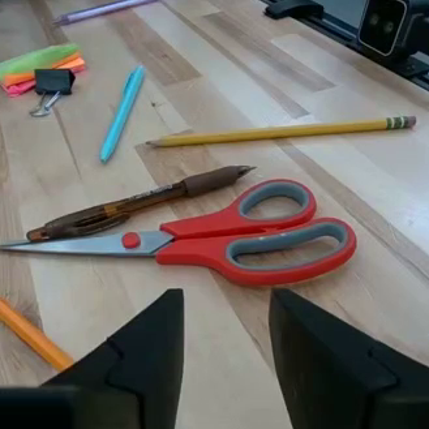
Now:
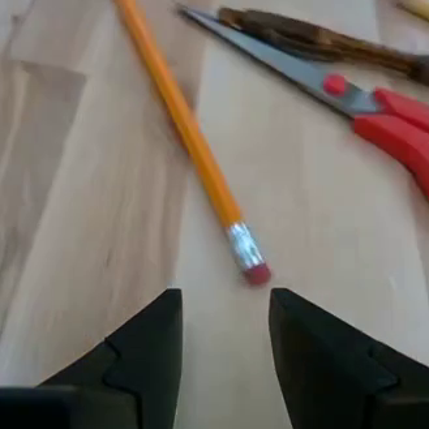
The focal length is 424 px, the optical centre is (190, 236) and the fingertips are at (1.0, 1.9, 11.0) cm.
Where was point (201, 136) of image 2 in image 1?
[50, 343]
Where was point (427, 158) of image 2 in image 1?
[213, 258]
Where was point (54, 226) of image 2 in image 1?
out of view
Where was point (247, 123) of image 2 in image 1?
[82, 306]
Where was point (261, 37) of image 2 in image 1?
[66, 235]
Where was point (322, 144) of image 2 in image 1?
[143, 287]
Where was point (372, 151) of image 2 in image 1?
[180, 269]
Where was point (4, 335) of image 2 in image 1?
out of view
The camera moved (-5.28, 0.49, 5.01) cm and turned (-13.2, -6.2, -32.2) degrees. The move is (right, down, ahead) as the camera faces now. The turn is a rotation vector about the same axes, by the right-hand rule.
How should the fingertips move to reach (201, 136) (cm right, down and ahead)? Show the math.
In image 1: (50, 343)
Lens distortion: small
Without the rotation = (50, 343) rotated by (13.2, 6.2, 32.2) degrees = (91, 172)
Parallax in x = 91 - 201 = -110 px
Pixels from centre = 91 - 190 = -99 px
Depth = (focal length · move right - pixels from centre · move ahead) / parallax = (424 · (-5.28) - (-99) · 5.01) / (-110) = (-2238.72 - (-495.99)) / (-110) = -1742.73 / (-110) = 15.8 cm
Right of the camera = (x - centre x) · depth / focal length = (201 - 190) · 15.8 / 424 = 0.4 cm
Down from the camera = (y - centre y) · depth / focal length = (136 - 236) · 15.8 / 424 = -3.7 cm
Offset = (right, down, depth) - fingertips = (0.4, -3.7, 15.8) - (1.0, 1.9, 11.0) = (-0.6, -5.6, 4.8) cm
Would closing now pinch that exact spot? no
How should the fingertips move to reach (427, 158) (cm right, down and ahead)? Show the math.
In image 1: (213, 258)
Lens distortion: small
Without the rotation = (213, 258) rotated by (13.2, 6.2, 32.2) degrees = (269, 186)
Parallax in x = 269 - 427 = -158 px
Pixels from centre = 269 - 190 = 79 px
Depth = (focal length · move right - pixels from centre · move ahead) / parallax = (424 · (-5.28) - 79 · 5.01) / (-158) = (-2238.72 - 395.79) / (-158) = -2634.51 / (-158) = 16.7 cm
Right of the camera = (x - centre x) · depth / focal length = (427 - 190) · 16.7 / 424 = 9.3 cm
Down from the camera = (y - centre y) · depth / focal length = (158 - 236) · 16.7 / 424 = -3.1 cm
Offset = (right, down, depth) - fingertips = (9.3, -3.1, 16.7) - (1.0, 1.9, 11.0) = (8.3, -5.0, 5.7) cm
Would closing now pinch that exact spot? no
